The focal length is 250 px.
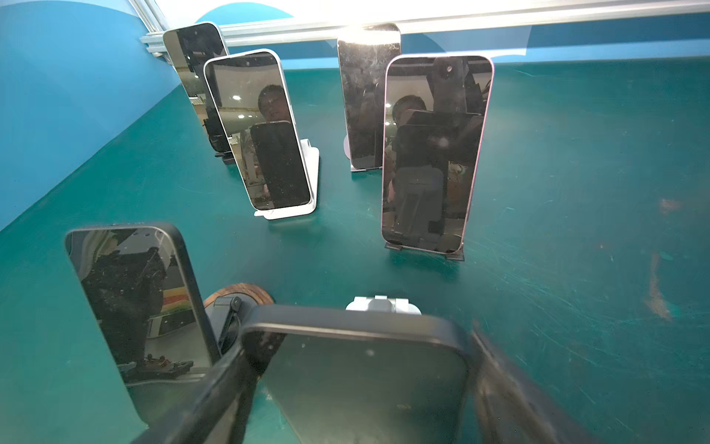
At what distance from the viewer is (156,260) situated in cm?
14.1

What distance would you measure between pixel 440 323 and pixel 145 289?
0.553 ft

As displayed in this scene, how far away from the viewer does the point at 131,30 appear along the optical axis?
0.530 metres

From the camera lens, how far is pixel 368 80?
0.937 ft

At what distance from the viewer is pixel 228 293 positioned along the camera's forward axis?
0.809 feet

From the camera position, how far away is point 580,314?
0.195 m

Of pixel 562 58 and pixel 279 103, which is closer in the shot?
pixel 279 103

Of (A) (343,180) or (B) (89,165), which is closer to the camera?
(A) (343,180)

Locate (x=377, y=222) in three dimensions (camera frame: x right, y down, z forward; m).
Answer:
(0.023, 0.020, 0.278)

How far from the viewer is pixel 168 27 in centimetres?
57.3

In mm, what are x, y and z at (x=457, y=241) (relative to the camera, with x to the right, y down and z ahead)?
(87, 30, 216)

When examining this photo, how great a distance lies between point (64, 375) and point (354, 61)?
1.324ft

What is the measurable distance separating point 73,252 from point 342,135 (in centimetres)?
30.6

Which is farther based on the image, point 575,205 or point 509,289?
point 575,205

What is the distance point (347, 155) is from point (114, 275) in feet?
0.868

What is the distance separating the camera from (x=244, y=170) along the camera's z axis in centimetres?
26.8

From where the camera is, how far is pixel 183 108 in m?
0.529
